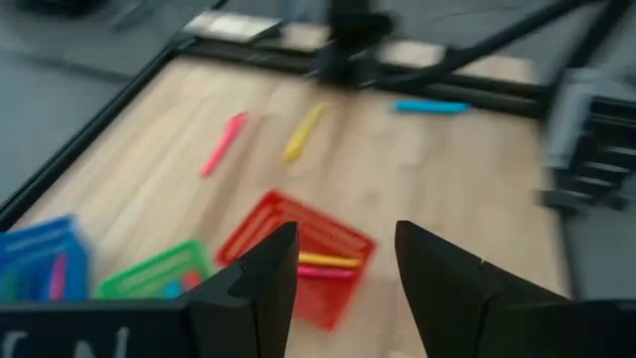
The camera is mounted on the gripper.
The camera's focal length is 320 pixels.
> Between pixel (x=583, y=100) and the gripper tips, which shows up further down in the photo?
The gripper tips
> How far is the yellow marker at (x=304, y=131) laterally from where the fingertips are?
Left: 4 cm
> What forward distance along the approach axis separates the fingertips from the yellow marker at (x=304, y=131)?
44 cm
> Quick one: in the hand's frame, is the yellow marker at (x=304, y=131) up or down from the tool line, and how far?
Down: 5 cm
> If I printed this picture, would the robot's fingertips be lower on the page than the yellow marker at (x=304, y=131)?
Yes
